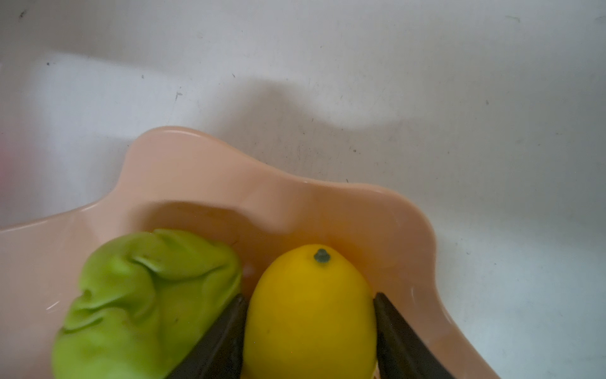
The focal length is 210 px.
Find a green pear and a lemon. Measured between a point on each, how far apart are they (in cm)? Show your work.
Green pear: pixel (140, 302), depth ≈ 7.2 cm
Lemon: pixel (308, 331), depth ≈ 7.1 cm
Difference in the image plane ≈ 5.8 cm
Depth difference = 7.2 - 7.1 = 0.1 cm
Straight-line distance = sqrt(difference in the image plane^2 + depth difference^2) = sqrt(5.8^2 + 0.1^2) = 5.8 cm
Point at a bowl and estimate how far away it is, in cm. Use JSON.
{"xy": [196, 183], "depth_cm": 9.6}
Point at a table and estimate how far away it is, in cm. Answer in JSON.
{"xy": [459, 65], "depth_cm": 14.8}
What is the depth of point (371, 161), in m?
0.146
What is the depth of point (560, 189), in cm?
14.4
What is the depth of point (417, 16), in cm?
14.9
